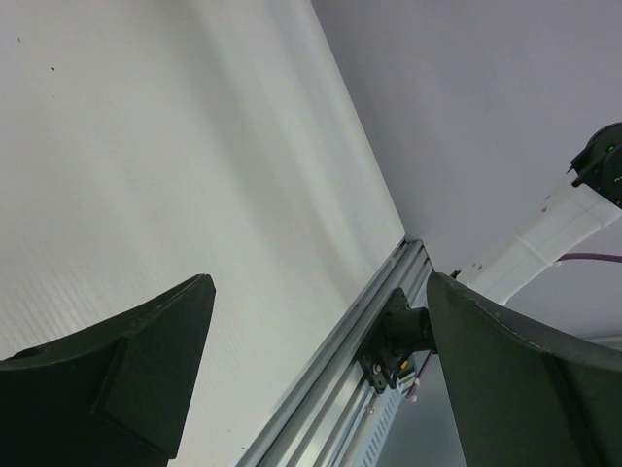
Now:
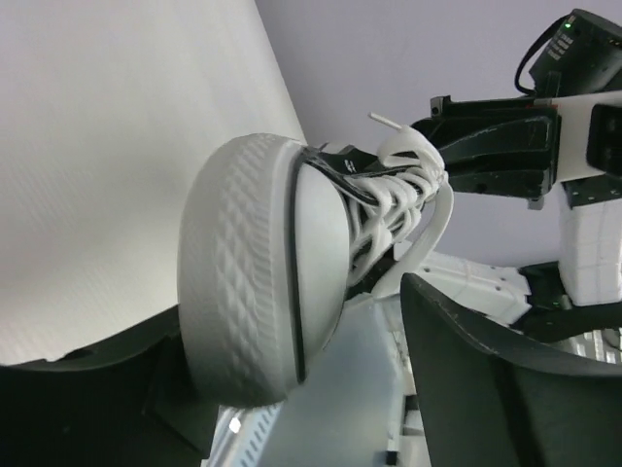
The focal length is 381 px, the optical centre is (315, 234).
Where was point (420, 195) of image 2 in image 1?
moved
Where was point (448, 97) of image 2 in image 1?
moved
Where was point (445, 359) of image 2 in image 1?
on the gripper
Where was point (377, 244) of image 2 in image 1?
moved
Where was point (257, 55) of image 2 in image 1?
[346, 131]
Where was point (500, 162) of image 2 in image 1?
moved
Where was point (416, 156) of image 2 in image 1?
moved
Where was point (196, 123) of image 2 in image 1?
[299, 191]
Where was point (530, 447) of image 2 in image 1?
on the gripper
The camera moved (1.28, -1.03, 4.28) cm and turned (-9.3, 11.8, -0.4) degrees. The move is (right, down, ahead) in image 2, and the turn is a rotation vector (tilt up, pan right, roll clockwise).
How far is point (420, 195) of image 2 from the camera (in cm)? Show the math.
Match in image 1: it moved, so can't triangulate
Depth ≈ 20.1 cm
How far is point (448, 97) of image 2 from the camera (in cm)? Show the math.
Match in image 1: it moved, so can't triangulate
Depth ≈ 30.7 cm
